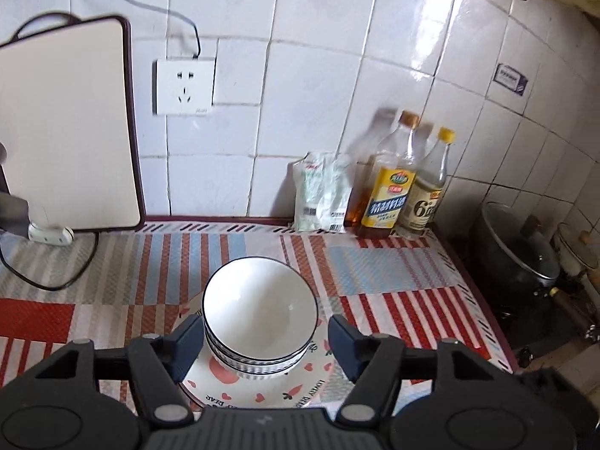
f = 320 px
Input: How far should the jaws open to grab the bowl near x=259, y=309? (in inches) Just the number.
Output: 4.6
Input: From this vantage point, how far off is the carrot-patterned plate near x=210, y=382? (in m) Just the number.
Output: 0.341
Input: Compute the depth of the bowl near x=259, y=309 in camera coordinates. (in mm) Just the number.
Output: 345
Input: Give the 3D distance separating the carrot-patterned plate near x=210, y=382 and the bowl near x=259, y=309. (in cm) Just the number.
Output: 10.3
